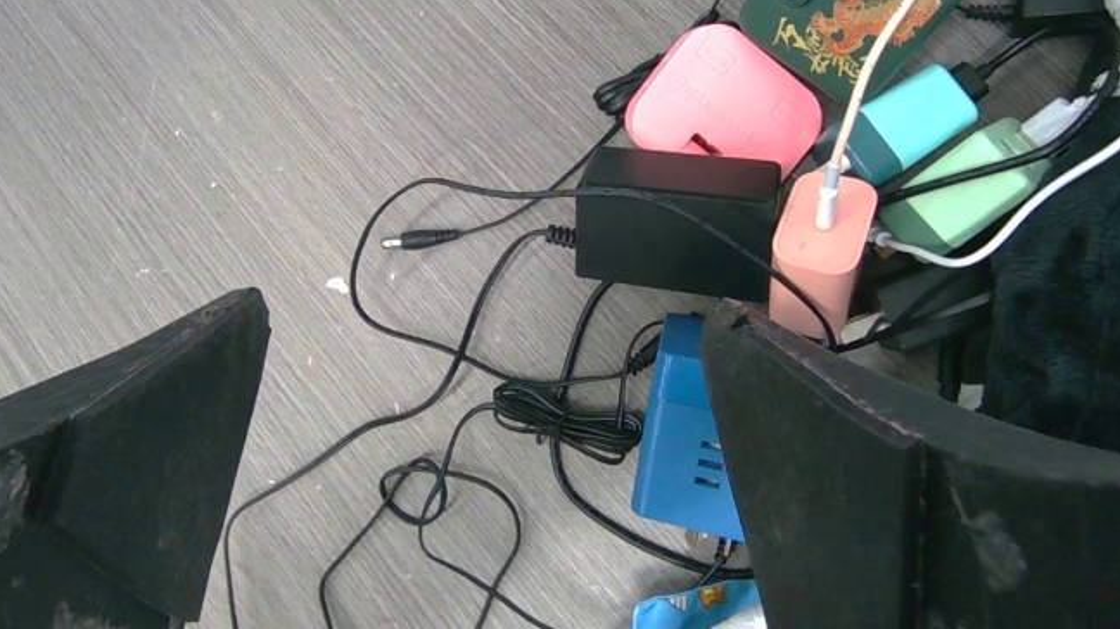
* **the black adapter seen at 643,247 grasp width:** 6.9 centimetres
* **measured distance the blue power strip seen at 680,495 to the black adapter seen at 643,247:** 8.6 centimetres
